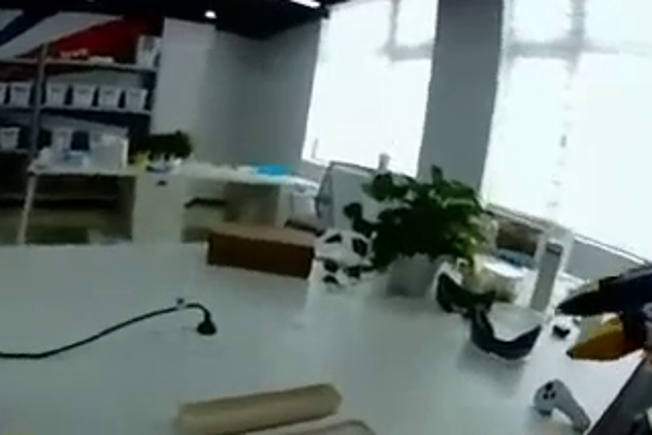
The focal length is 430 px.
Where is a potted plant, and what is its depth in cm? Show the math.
Location: (427, 224)
Endpoints: (382, 173), (444, 259)
Span in the image = √((444 − 382)² + (259 − 173)²) = 106 px
Actual span ≈ 30.0 cm
Depth = focal length × actual span ÷ span in the image = 430 × 30.0 ÷ 106 = 121.7 cm
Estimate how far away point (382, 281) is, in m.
1.29
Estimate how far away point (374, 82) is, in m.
4.00
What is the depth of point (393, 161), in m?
3.80
